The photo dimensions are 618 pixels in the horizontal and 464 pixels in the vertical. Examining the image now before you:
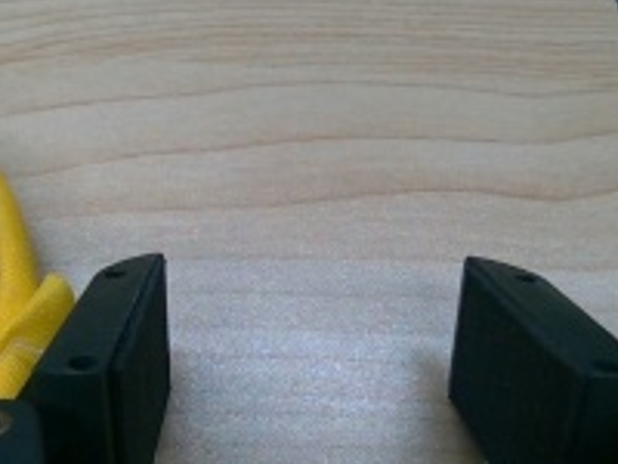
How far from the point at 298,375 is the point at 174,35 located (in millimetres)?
85

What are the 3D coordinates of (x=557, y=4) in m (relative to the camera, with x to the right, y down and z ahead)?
(0.059, -0.054, 0.169)

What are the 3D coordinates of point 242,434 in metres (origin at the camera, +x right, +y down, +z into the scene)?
(-0.011, 0.033, 0.107)

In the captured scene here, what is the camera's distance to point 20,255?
9.6cm

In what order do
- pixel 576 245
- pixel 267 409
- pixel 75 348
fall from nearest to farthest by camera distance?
pixel 75 348 → pixel 267 409 → pixel 576 245

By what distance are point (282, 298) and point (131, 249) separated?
0.03 metres

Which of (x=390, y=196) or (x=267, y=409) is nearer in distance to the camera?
(x=267, y=409)

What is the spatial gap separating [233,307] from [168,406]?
2.1 centimetres

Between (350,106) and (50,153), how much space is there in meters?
0.06

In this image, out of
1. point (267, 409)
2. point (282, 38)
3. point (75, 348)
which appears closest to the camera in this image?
point (75, 348)

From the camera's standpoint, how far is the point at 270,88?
147 mm

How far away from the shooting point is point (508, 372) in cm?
8.2

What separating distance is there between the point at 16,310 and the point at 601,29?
0.14 metres

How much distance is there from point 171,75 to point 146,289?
75 mm

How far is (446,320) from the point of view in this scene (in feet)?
0.40

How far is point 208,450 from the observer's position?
4.12 inches

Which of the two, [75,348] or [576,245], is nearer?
[75,348]

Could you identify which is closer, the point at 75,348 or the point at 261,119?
the point at 75,348

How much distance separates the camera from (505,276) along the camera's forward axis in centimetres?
9.2

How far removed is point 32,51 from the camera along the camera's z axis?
0.15 m

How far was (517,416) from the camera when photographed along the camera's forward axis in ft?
0.26

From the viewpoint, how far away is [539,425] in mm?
76

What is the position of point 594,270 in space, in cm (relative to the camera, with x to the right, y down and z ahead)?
(5.3, 0.7, 12.8)
